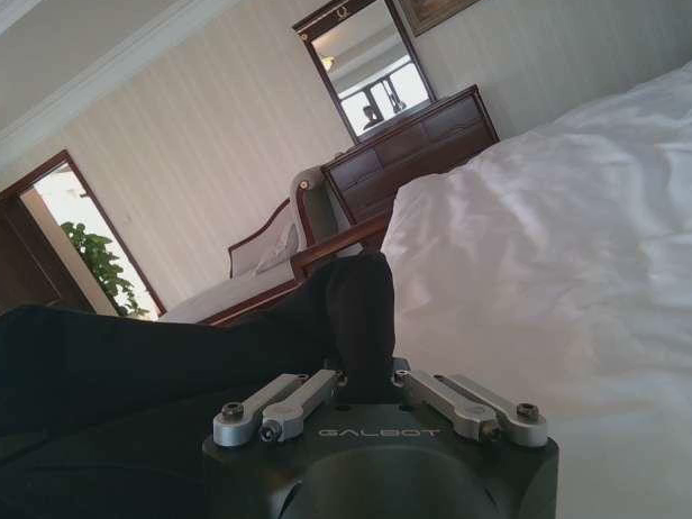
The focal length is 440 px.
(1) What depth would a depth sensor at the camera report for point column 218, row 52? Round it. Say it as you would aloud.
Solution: three hundred forty-eight centimetres
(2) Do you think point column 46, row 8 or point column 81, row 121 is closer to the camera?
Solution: point column 46, row 8
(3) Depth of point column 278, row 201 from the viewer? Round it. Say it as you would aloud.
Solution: three hundred seventy-four centimetres
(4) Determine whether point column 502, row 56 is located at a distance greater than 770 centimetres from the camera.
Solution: no
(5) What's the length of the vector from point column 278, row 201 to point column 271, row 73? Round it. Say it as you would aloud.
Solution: one hundred one centimetres
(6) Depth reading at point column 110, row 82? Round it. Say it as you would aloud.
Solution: three hundred sixty-five centimetres
